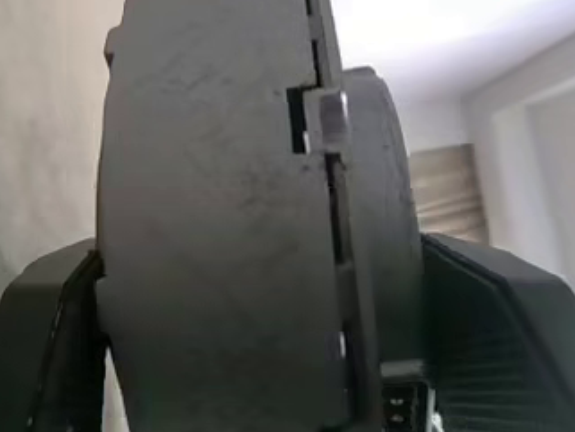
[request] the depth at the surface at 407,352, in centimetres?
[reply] 9.0cm
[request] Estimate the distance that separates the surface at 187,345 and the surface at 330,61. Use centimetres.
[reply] 4.2cm
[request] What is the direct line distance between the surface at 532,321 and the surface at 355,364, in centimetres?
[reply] 2.0cm
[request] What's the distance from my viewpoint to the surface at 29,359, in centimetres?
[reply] 6.8cm
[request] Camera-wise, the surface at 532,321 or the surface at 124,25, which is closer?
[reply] The surface at 532,321
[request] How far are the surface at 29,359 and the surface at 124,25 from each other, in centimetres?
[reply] 5.1cm
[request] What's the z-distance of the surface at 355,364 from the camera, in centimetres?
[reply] 8.3cm
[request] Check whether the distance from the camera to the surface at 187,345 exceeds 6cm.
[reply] Yep
